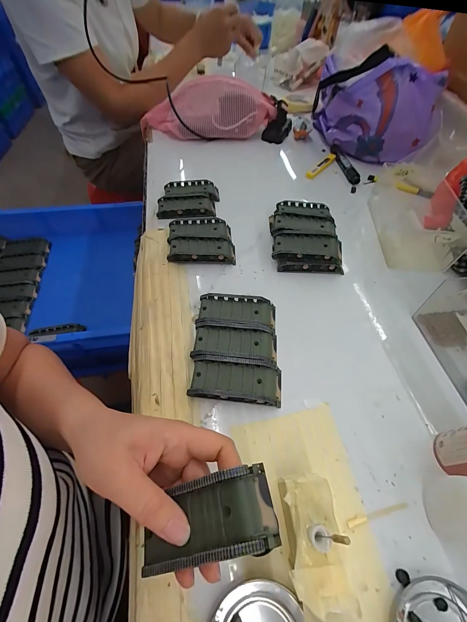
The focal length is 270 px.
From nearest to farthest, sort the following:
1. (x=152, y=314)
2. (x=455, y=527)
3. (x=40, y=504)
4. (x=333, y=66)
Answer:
(x=40, y=504) → (x=455, y=527) → (x=152, y=314) → (x=333, y=66)

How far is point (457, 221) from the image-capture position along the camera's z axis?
40.8 centimetres

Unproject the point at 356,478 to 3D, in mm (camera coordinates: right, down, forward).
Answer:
(114, 156, 253)

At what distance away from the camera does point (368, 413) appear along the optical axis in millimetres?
290

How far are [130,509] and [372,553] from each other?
19.9cm

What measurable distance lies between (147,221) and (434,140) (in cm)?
54.3

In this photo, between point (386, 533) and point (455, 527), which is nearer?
point (455, 527)

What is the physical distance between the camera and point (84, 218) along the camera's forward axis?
2.115ft

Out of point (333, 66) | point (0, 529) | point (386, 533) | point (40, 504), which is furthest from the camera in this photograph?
point (333, 66)

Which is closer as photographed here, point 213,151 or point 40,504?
point 40,504

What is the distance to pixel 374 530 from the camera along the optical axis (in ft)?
0.753

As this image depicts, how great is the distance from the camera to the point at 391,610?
0.204 m

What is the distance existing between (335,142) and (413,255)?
0.376m

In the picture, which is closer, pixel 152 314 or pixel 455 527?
pixel 455 527

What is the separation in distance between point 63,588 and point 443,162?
0.761 meters

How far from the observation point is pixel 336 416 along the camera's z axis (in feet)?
0.940

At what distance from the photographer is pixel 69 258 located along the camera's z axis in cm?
71.5

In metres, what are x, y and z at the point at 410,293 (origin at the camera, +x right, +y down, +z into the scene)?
(0.276, -0.027, 0.423)

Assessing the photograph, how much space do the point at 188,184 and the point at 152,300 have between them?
0.270 metres

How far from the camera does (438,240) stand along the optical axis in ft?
1.193

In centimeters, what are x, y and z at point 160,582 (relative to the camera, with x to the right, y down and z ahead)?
(-5.6, 20.8, 20.8)

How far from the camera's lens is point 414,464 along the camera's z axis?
0.860 feet

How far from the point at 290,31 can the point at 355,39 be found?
63.1 cm
